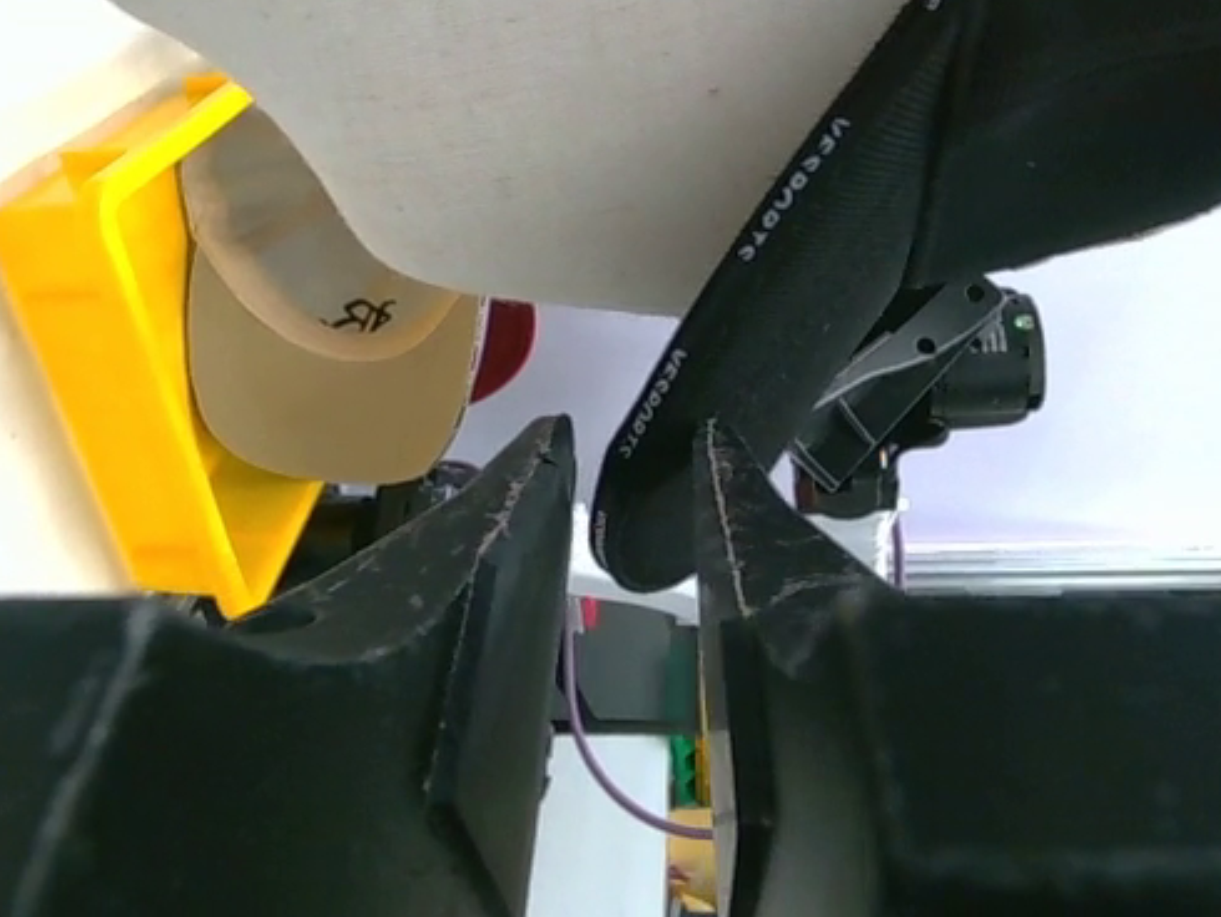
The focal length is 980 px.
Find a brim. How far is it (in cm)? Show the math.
Location: (300, 414)
Opposite edges: (187, 353), (467, 401)
Size in the image = √((467 − 187)² + (401 − 353)²) = 284 px
Real size ≈ 16.6 cm
Distance = focal length × real size / size in the image = 980 × 16.6 / 284 = 57.3 cm
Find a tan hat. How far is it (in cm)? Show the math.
Location: (327, 360)
Opposite edges: (193, 235), (442, 450)
Size in the image = √((442 − 193)² + (450 − 235)²) = 329 px
Real size ≈ 19.5 cm
Distance = focal length × real size / size in the image = 980 × 19.5 / 329 = 58.1 cm
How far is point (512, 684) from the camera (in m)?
0.102
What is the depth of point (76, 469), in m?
0.465
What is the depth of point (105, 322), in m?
0.426
